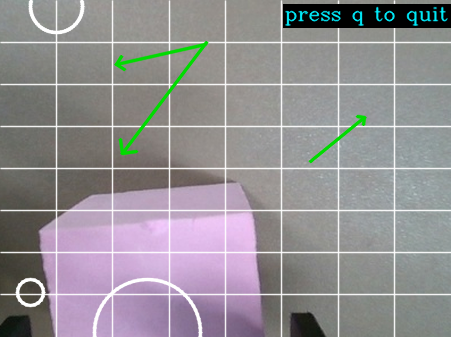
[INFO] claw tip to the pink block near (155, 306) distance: 1.6 in
